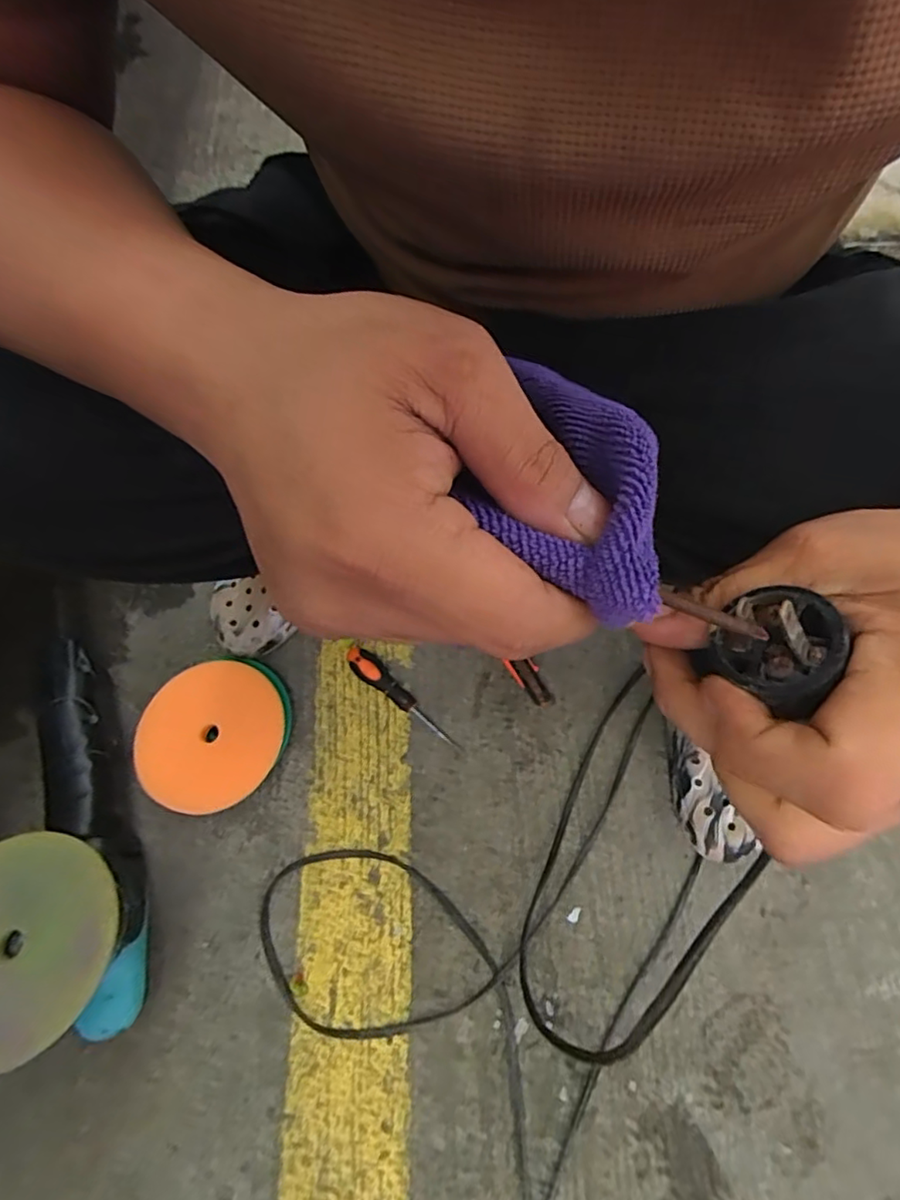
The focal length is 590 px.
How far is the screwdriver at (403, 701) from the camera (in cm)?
64.6
